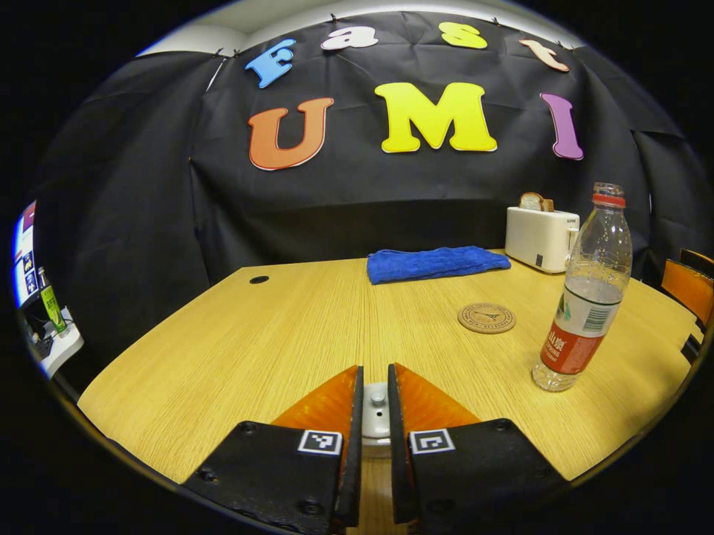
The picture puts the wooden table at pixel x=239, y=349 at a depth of 27.7 centimetres.
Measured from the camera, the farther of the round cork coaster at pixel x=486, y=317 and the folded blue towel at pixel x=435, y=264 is the folded blue towel.
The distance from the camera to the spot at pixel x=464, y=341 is 25.4 centimetres.
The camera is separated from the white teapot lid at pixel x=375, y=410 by 10.3 centimetres.
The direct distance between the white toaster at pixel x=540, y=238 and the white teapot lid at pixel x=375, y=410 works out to 51.0 centimetres.
